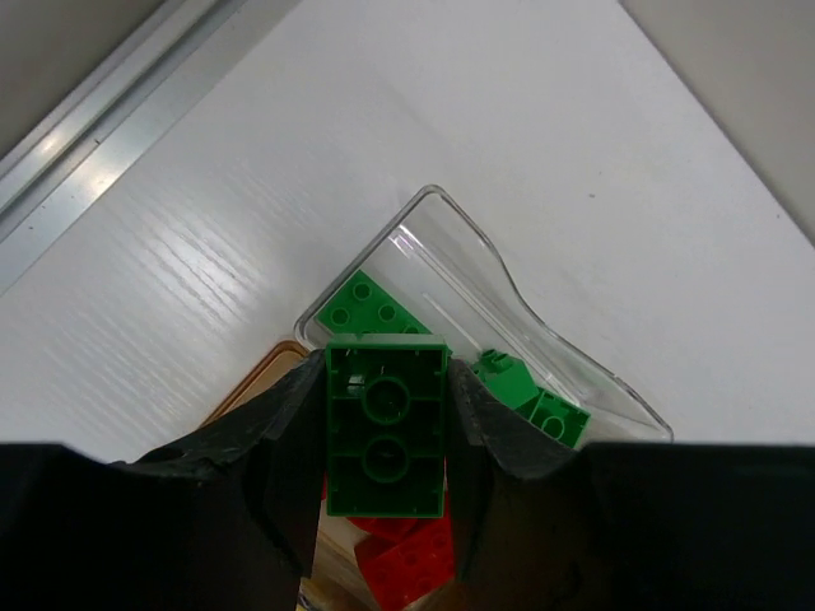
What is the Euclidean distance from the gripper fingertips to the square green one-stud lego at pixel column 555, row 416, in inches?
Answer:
About 5.4 inches.
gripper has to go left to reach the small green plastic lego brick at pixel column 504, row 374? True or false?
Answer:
false
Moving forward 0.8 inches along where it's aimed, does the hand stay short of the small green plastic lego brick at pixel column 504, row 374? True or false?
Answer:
true
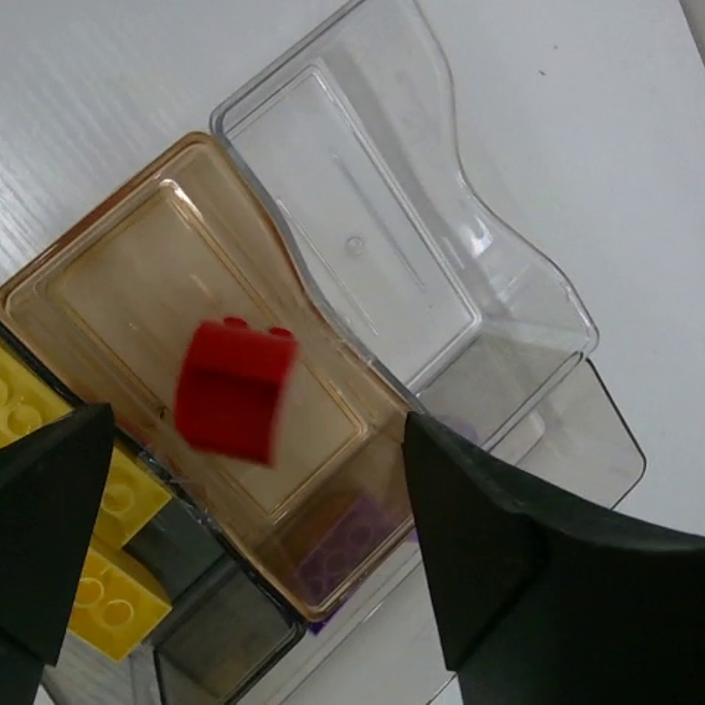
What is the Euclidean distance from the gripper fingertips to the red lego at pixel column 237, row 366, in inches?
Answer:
About 2.6 inches.
